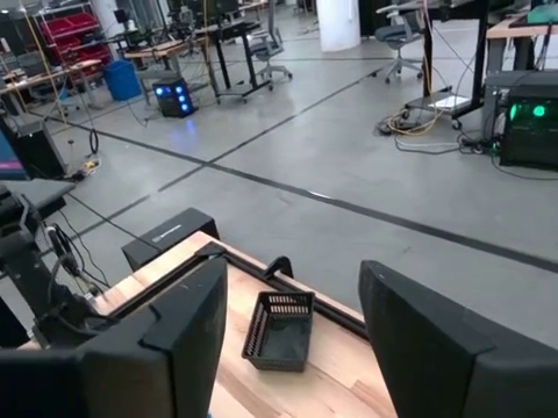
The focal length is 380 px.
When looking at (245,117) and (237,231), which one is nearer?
(237,231)

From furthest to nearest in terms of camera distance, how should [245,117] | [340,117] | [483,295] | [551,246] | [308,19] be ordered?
[308,19] > [245,117] > [340,117] > [551,246] > [483,295]

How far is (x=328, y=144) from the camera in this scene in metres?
3.72

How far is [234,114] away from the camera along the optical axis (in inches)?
199.56

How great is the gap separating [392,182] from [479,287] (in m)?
1.16

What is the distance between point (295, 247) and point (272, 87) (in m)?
3.98

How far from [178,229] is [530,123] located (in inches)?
97.78

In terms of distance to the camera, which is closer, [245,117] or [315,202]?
[315,202]

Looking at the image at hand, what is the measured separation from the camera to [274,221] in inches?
108.61

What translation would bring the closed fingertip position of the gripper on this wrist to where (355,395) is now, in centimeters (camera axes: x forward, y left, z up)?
(49.4, -11.6, -27.8)

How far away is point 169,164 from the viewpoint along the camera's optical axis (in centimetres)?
401.5

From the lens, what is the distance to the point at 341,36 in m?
6.42

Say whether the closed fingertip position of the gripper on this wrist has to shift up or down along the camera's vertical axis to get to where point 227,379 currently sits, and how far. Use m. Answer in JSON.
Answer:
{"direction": "down", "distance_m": 0.284}

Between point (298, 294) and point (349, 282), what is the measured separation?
1.42 meters

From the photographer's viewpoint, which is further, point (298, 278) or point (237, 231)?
point (237, 231)

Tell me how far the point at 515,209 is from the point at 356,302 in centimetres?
124.0

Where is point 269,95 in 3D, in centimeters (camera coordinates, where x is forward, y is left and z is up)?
(549.3, 15.1, 164.7)

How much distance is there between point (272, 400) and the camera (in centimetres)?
61.8

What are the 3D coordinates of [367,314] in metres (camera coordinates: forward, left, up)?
(0.097, -0.022, -0.027)

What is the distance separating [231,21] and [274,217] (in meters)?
3.76

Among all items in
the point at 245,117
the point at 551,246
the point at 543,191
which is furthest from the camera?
the point at 245,117

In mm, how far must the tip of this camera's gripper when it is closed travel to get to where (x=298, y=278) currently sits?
2138

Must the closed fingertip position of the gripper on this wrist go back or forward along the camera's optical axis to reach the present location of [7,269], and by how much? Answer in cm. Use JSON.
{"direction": "forward", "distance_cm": 32.9}

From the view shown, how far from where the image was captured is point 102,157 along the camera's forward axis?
4616mm

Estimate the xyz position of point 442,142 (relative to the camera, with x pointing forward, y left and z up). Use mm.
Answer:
(3331, -1403, 576)

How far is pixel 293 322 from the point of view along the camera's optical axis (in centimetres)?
75.1

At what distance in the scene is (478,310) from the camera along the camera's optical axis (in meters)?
1.80
